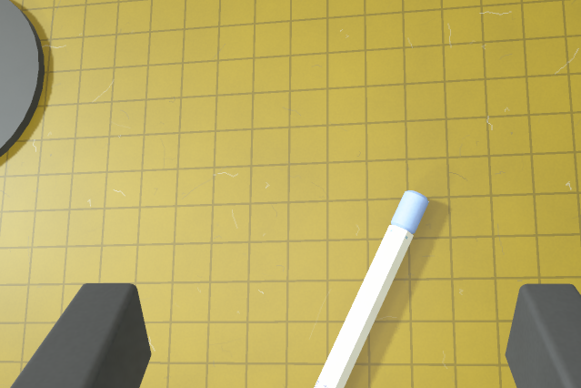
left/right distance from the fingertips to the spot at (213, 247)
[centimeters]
left: 4 cm
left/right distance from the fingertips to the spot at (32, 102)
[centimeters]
left: 12 cm
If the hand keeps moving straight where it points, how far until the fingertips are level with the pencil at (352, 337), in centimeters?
~7 cm
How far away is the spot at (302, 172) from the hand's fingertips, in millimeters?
~120 mm
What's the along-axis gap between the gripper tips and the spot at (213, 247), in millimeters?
~101 mm
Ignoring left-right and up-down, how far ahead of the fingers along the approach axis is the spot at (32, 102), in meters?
~0.15 m
